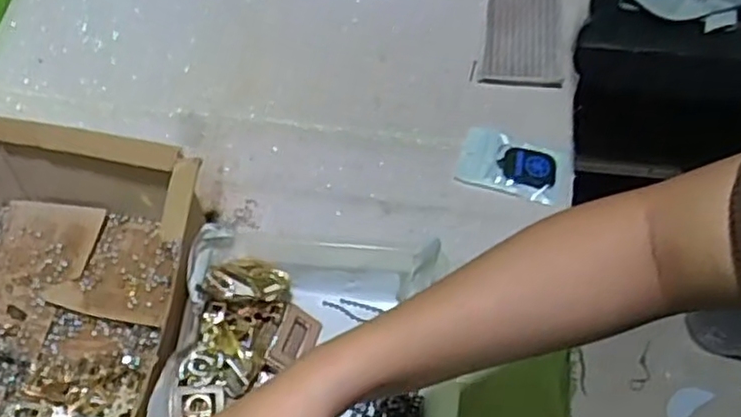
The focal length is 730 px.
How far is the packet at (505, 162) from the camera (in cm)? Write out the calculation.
Edge pixels: (460, 151), (570, 180)
True span ≈ 10.7 cm
Span in the image = √((570 - 460)² + (180 - 151)²) = 114 px
Distance from the camera = focal length × true span / span in the image = 730 × 10.7 / 114 = 68.5 cm
